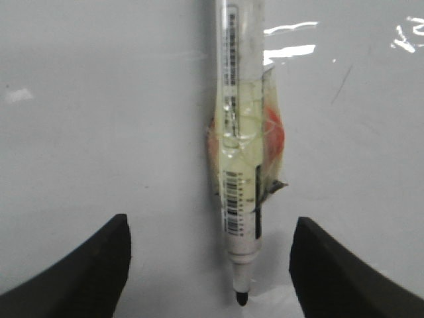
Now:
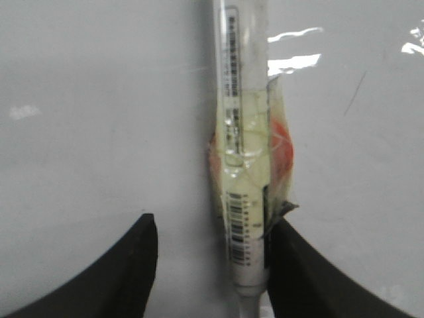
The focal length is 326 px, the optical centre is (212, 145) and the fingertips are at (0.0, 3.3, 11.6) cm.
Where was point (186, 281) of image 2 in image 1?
[184, 253]
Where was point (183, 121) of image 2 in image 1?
[184, 106]
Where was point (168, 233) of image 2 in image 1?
[168, 209]
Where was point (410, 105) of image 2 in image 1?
[391, 95]
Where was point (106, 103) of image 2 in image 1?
[110, 87]
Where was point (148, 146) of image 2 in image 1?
[151, 129]
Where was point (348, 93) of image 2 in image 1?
[335, 83]
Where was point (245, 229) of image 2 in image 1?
[239, 203]
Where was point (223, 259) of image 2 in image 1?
[219, 231]
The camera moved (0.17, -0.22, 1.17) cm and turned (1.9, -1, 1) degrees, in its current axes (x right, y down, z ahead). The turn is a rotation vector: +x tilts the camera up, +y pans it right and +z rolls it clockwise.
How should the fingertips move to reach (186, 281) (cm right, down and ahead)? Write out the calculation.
Same point in image 1: (184, 253)
Lens distortion: small
With the camera's turn undone = (184, 253) rotated by (-1.9, 1, -1) degrees = (191, 265)
Shift in y = 265 - 281 = -16 px
Pixels from centre = 265 - 145 = 120 px
Depth = (focal length * move down - pixels from centre * move ahead) / shift = (326 * (-0.22) - 120 * 1.17) / (-16) = (-71.72 - 140.4) / (-16) = -212.12 / (-16) = 13.3 cm
Right of the camera = (x - centre x) * depth / focal length = (186 - 212) * 13.3 / 326 = -1.1 cm
Down from the camera = (y - centre y) * depth / focal length = (281 - 145) * 13.3 / 326 = 5.5 cm
From the fingertips = (right, down, depth) - fingertips = (-1.1, 5.5, 13.3) - (0.0, 3.3, 11.6) = (-1.1, 2.2, 1.7) cm
Is that point where the fingertips would close? no
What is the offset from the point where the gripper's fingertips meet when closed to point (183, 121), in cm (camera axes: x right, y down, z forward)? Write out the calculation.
Same point in image 1: (184, 106)
Lens distortion: small
With the camera's turn undone = (184, 106) rotated by (-1.9, 1, -1) degrees = (189, 117)
Shift in x = 189 - 183 = 6 px, too small to triangulate
Depth by eye ≈ 12.0 cm
Right of the camera = (x - centre x) * depth / focal length = (183 - 212) * 12.0 / 326 = -1.1 cm
Down from the camera = (y - centre y) * depth / focal length = (121 - 145) * 12.0 / 326 = -0.9 cm
From the fingertips = (right, down, depth) - fingertips = (-1.1, -0.9, 12.0) - (0.0, 3.3, 11.6) = (-1.1, -4.2, 0.4) cm
Is that point where the fingertips would close? no
